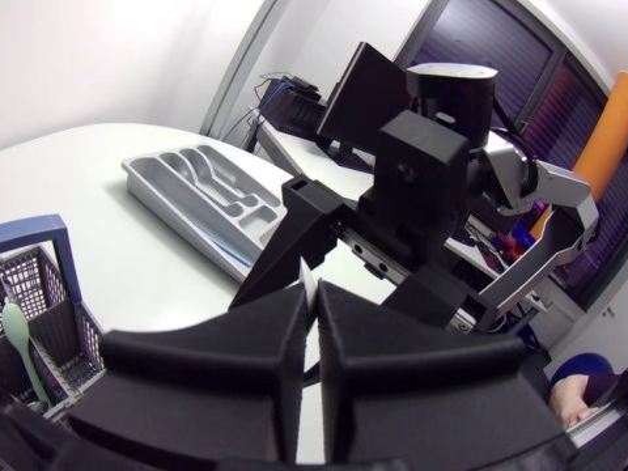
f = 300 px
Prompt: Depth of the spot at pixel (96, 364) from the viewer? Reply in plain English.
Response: The spot at pixel (96, 364) appears at a camera distance of 22.6 cm.

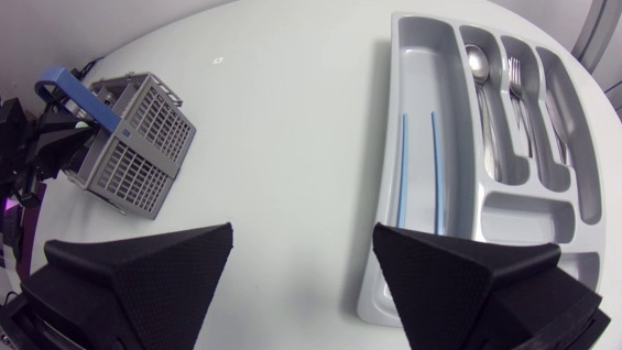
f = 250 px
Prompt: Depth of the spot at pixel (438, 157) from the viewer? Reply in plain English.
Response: The spot at pixel (438, 157) appears at a camera distance of 23.8 cm.

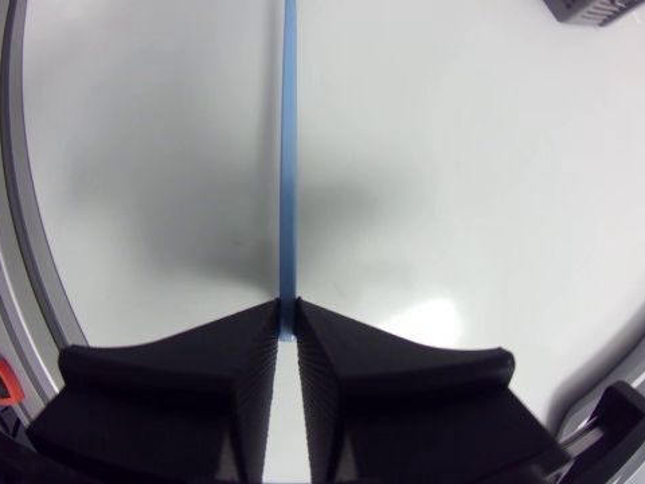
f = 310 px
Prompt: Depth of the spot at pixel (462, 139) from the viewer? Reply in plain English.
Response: The spot at pixel (462, 139) appears at a camera distance of 12.9 cm.

